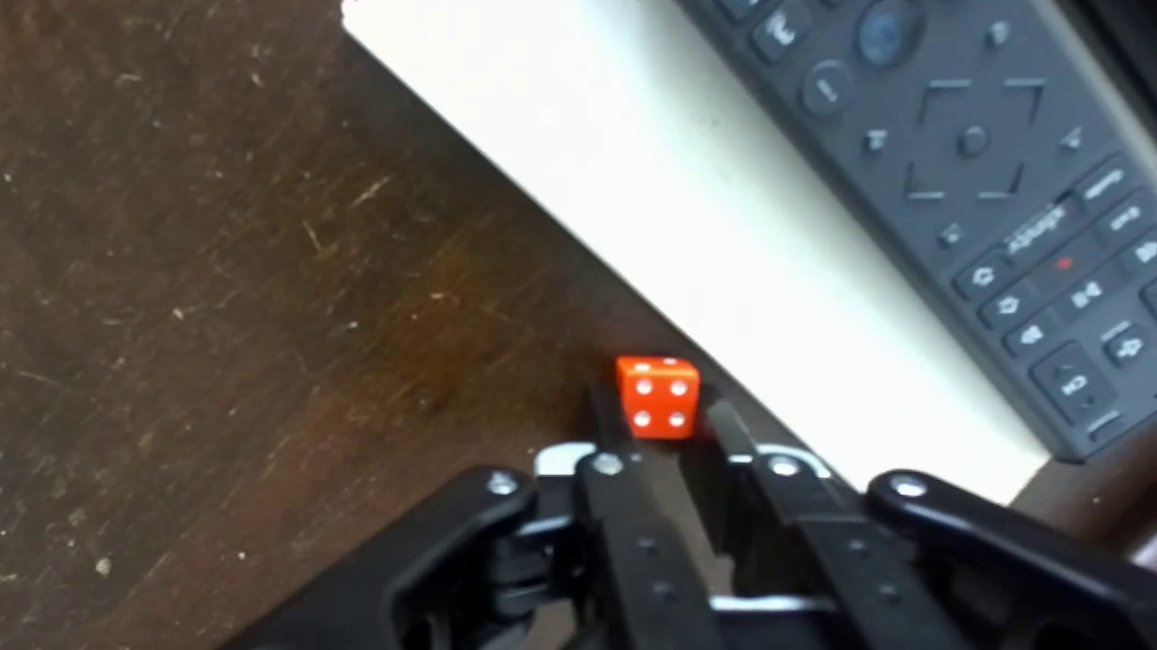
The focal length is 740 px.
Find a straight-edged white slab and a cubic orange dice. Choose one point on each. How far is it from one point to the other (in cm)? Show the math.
Straight-edged white slab: pixel (733, 231), depth ≈ 16.4 cm
Cubic orange dice: pixel (660, 398), depth ≈ 16.1 cm
Offset across the image ≈ 4.0 cm
Depth offset = 16.4 - 16.1 = 0.3 cm
Distance = sqrt(offset across the image^2 + depth offset^2) = sqrt(4.0^2 + 0.3^2) = 4.0 cm
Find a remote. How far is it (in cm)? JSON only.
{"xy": [985, 202], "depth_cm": 14.2}
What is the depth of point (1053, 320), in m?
0.151
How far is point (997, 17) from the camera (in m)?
0.129
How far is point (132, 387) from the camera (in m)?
0.158
